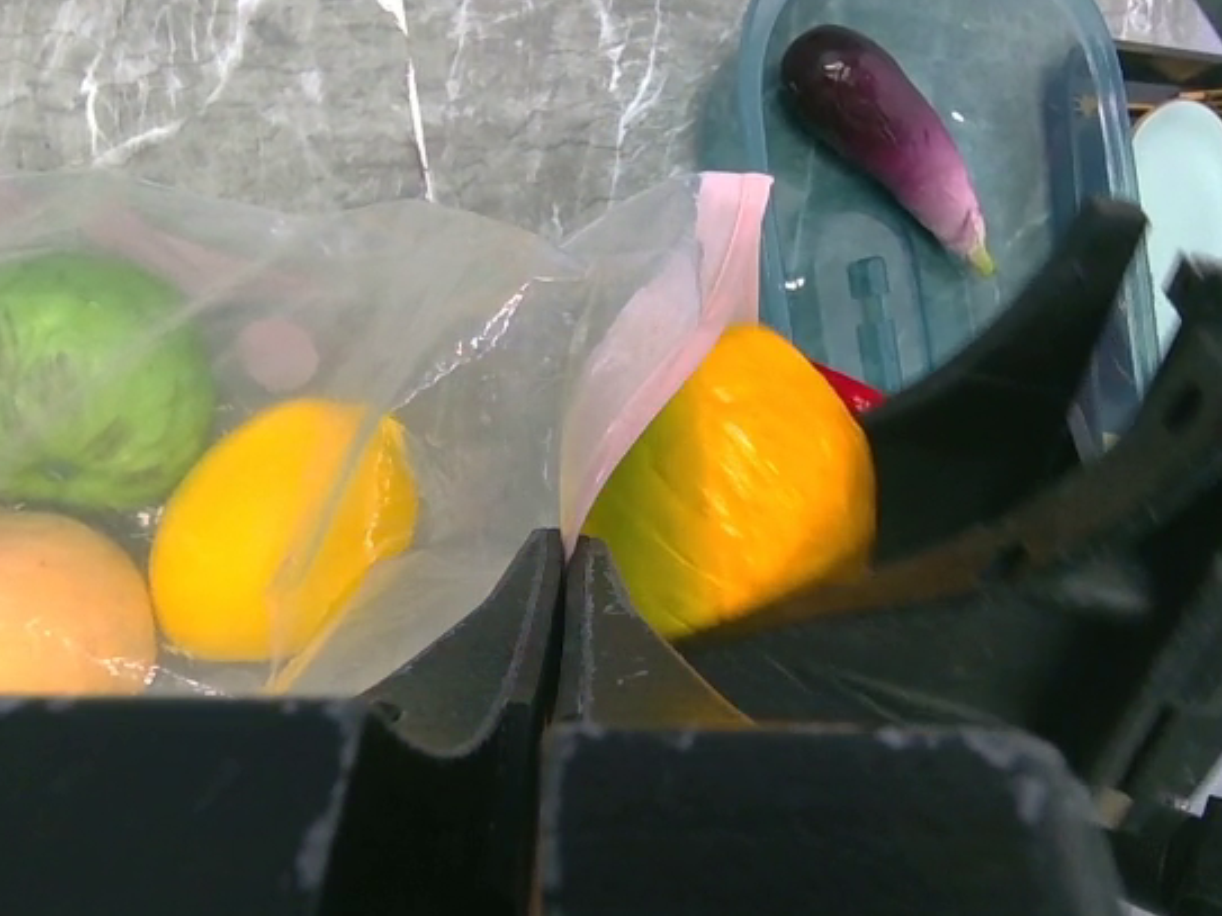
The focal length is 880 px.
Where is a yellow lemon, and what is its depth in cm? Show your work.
Pixel: (277, 523)
Endpoints: (169, 638), (390, 417)
Apparent size = √((390 - 169)² + (638 - 417)²) = 313 px
True size ≈ 8.7 cm
Distance from the camera = focal length × true size / apparent size = 880 × 8.7 / 313 = 24.5 cm
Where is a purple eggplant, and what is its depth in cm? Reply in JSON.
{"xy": [883, 129], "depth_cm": 41.2}
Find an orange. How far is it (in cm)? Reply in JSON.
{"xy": [5, 604], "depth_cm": 21.1}
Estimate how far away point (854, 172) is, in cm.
45.2
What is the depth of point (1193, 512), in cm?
11.9
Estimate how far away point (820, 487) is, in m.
0.172
